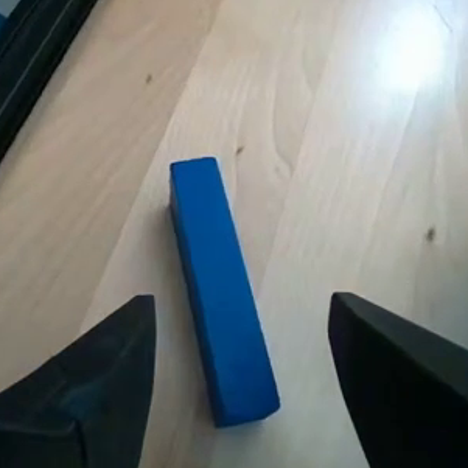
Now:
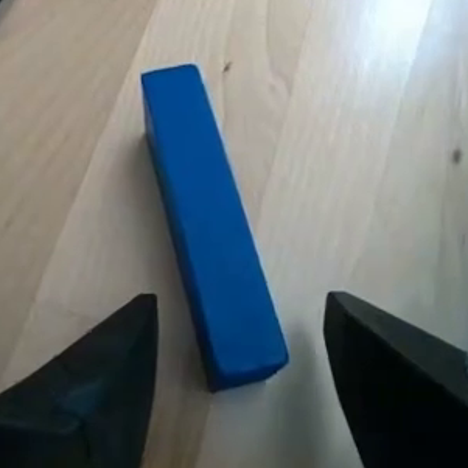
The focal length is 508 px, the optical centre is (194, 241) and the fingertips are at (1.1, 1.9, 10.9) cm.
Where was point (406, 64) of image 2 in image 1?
[391, 154]
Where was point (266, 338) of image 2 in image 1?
[262, 384]
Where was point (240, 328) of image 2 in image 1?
[241, 373]
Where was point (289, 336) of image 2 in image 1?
[281, 386]
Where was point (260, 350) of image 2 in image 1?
[257, 394]
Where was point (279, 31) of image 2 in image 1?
[284, 120]
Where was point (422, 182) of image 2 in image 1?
[399, 257]
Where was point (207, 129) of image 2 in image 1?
[221, 211]
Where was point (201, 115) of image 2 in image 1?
[217, 199]
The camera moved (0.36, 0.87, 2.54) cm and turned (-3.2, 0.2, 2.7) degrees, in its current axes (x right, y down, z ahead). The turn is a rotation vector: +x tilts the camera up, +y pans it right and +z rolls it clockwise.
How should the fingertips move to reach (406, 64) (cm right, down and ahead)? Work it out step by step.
Match in image 1: (391, 154)
Lens distortion: small
Without the rotation = (391, 154) rotated by (3.2, -0.2, -2.7) degrees = (386, 115)
Parallax in y = 115 - 64 = 51 px
Pixels from centre = 115 - 241 = -126 px
Depth = (focal length · move down - pixels from centre · move ahead) / parallax = (508 · 0.87 - (-126) · 2.54) / 51 = (441.96 - (-320.04)) / 51 = 762 / 51 = 14.9 cm
Right of the camera = (x - centre x) · depth / focal length = (406 - 194) · 14.9 / 508 = 6.2 cm
Down from the camera = (y - centre y) · depth / focal length = (64 - 241) · 14.9 / 508 = -5.2 cm
From the fingertips = (right, down, depth) - fingertips = (6.2, -5.2, 14.9) - (1.1, 1.9, 10.9) = (5.1, -7.1, 4.0) cm
Is that point where the fingertips would close? no
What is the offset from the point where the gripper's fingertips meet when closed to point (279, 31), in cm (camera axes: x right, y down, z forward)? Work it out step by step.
Match in image 1: (284, 120)
Lens distortion: small
Without the rotation = (284, 120) rotated by (3.2, -0.2, -2.7) degrees = (277, 86)
Parallax in y = 86 - 31 = 55 px
Pixels from centre = 86 - 241 = -155 px
Depth = (focal length · move down - pixels from centre · move ahead) / parallax = (508 · 0.87 - (-155) · 2.54) / 55 = (441.96 - (-393.7)) / 55 = 835.66 / 55 = 15.2 cm
Right of the camera = (x - centre x) · depth / focal length = (279 - 194) · 15.2 / 508 = 2.5 cm
Down from the camera = (y - centre y) · depth / focal length = (31 - 241) · 15.2 / 508 = -6.3 cm
From the fingertips = (right, down, depth) - fingertips = (2.5, -6.3, 15.2) - (1.1, 1.9, 10.9) = (1.4, -8.2, 4.3) cm
Is that point where the fingertips would close? no
